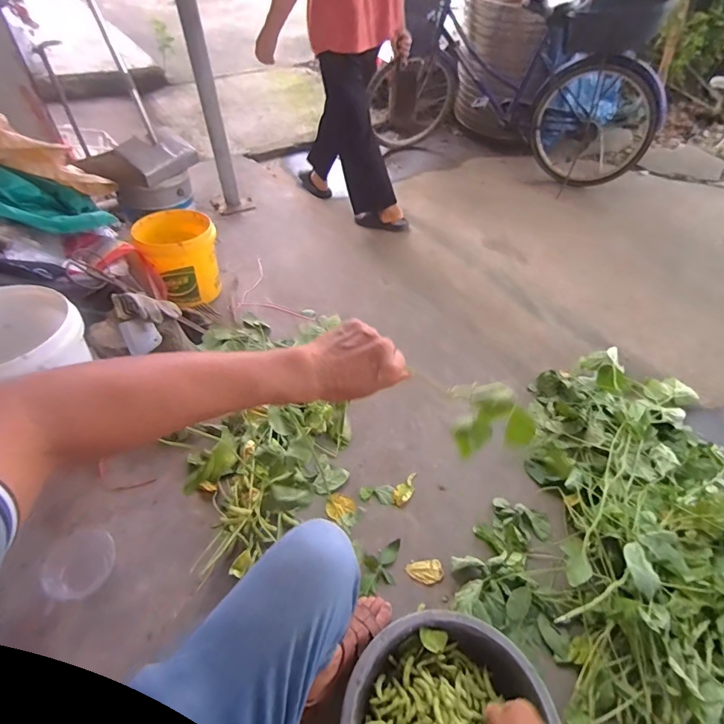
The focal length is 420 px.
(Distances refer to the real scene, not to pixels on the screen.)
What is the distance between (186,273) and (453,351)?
0.98m

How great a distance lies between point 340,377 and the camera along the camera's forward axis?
420 millimetres

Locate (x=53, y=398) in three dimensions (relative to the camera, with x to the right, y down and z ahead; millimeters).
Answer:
(-214, 25, 293)

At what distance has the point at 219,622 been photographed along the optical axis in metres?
0.46

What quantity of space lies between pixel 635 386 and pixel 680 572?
690 millimetres

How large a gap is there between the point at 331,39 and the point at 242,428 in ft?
4.87

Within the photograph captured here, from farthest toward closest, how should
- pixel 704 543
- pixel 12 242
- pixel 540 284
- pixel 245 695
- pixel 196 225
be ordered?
pixel 540 284 → pixel 196 225 → pixel 12 242 → pixel 704 543 → pixel 245 695

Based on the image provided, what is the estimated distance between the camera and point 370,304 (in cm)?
170.2

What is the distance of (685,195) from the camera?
218.0 cm

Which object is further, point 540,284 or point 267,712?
point 540,284

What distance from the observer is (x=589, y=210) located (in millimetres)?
2207

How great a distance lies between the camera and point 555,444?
3.881 ft

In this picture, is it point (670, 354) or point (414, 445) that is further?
point (670, 354)

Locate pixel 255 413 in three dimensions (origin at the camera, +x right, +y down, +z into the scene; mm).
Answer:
(-293, 143, 1164)

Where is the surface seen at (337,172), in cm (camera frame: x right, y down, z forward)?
(-13.2, -103.7, 230.6)

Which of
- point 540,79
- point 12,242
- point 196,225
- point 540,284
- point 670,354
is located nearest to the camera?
point 12,242

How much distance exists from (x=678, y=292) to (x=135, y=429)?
219.5cm

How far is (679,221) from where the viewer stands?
6.839 ft

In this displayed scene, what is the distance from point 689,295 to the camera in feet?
5.95

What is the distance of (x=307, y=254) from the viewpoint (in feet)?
6.15

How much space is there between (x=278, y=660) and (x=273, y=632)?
1.11 inches

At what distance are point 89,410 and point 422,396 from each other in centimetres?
96.2
